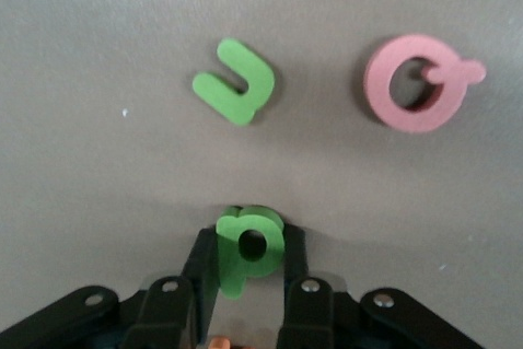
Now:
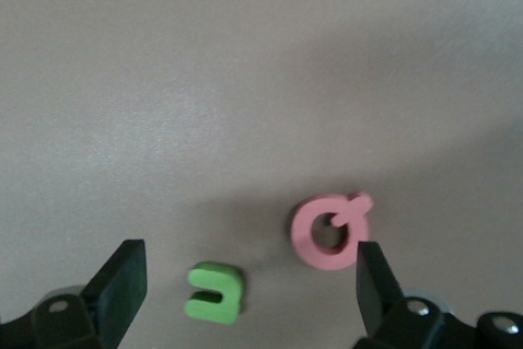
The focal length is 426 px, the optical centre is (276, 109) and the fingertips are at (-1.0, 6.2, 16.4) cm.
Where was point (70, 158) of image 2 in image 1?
out of view
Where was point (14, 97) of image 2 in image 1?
out of view
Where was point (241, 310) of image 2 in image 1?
[256, 119]
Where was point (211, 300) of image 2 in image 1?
[231, 87]
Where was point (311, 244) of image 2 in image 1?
[387, 85]
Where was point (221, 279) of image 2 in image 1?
[256, 68]
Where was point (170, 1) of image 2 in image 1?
out of view
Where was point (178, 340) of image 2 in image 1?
[162, 114]
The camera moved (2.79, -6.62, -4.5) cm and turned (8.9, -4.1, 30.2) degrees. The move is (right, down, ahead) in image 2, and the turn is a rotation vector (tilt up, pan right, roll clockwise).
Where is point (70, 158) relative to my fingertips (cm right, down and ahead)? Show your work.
In image 1: out of view, so can't triangulate
Depth ≈ 20.1 cm
Right of the camera = (x - centre x) * depth / focal length = (70 - 276) * 20.1 / 426 = -9.7 cm
Down from the camera = (y - centre y) * depth / focal length = (158 - 109) * 20.1 / 426 = 2.3 cm
From the fingertips = (right, down, depth) - fingertips = (-9.7, 2.3, 20.1) - (-1.0, 6.2, 16.4) = (-8.7, -3.9, 3.7) cm
Is that point where the fingertips would close? no
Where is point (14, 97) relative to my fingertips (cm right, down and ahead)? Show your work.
In image 1: out of view, so can't triangulate
Depth ≈ 20.2 cm
Right of the camera ≈ -12.6 cm
Down from the camera ≈ -0.6 cm
From the fingertips = (right, down, depth) - fingertips = (-12.6, -0.6, 20.2) - (-1.0, 6.2, 16.4) = (-11.6, -6.8, 3.8) cm
Is that point where the fingertips would close? no
